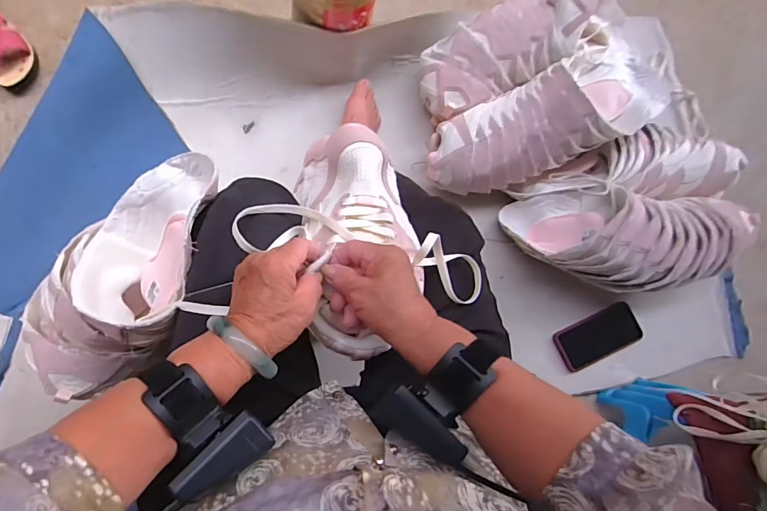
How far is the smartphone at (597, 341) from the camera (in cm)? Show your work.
Edge pixels: (560, 355), (635, 317)
Physical span across the view ≈ 16.5 cm
Apparent span = √((635 - 560)² + (355 - 317)²) = 84 px
Focal length ≈ 420 px
Depth = focal length × physical span / apparent span = 420 × 16.5 / 84 = 82.5 cm
